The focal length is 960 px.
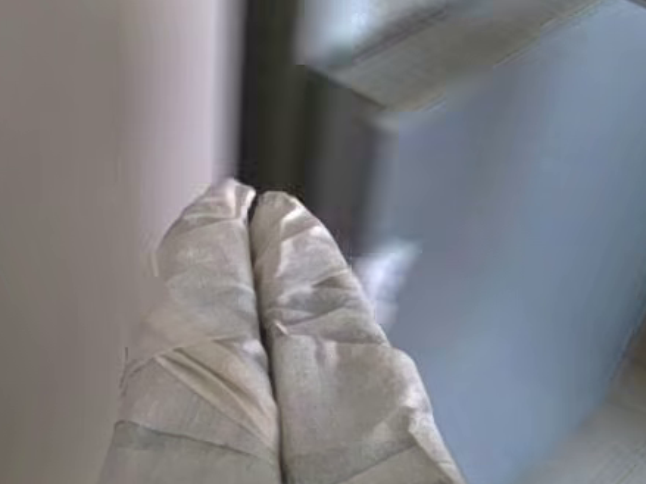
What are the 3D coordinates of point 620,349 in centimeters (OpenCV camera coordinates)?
(36.0, 13.4, 126.7)

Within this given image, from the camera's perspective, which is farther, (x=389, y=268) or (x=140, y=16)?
(x=389, y=268)

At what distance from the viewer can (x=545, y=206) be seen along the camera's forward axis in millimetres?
763

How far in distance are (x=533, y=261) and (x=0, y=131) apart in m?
0.501

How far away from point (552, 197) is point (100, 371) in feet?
1.204

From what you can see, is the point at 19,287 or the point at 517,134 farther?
the point at 517,134

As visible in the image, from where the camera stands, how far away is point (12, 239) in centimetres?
47.0

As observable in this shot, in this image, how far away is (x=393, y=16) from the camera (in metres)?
0.574

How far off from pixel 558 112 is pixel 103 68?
33.8 cm

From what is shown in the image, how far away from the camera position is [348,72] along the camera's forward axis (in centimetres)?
53.5

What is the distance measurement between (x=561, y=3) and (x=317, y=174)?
0.177 m

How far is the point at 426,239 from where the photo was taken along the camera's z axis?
0.630 meters

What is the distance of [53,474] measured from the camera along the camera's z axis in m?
0.624

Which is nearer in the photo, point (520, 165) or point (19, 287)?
point (19, 287)

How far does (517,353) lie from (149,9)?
58.0 cm

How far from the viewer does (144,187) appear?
1.740ft

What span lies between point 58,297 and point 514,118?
0.992ft

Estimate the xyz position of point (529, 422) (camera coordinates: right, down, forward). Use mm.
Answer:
(227, 205, 1135)

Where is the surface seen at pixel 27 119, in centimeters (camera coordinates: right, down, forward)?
(-13.8, -5.7, 43.6)

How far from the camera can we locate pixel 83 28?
432mm

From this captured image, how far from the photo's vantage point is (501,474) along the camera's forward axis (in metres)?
1.190
